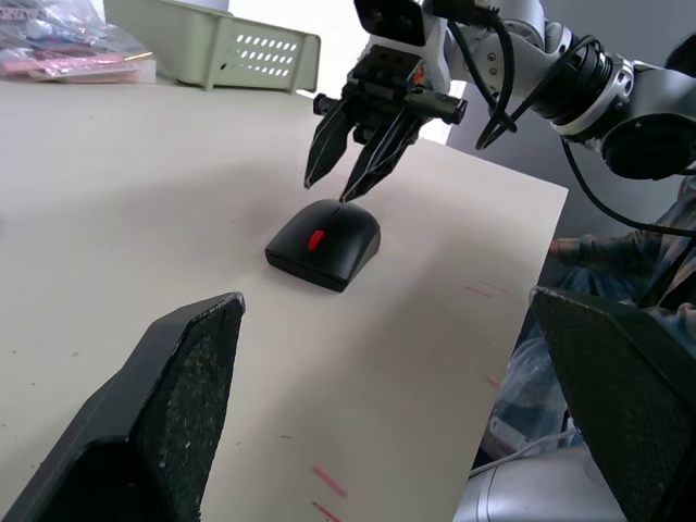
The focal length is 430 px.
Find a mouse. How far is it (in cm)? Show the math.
Location: (324, 243)
Opposite edges: (294, 216), (358, 272)
Size in the image = √((358 - 294)² + (272 - 216)²) = 85 px
Real size ≈ 5.8 cm
Distance = focal length × real size / size in the image = 430 × 5.8 / 85 = 29.3 cm
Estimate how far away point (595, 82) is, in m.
0.306
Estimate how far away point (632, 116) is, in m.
0.310
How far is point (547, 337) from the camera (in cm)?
9.9
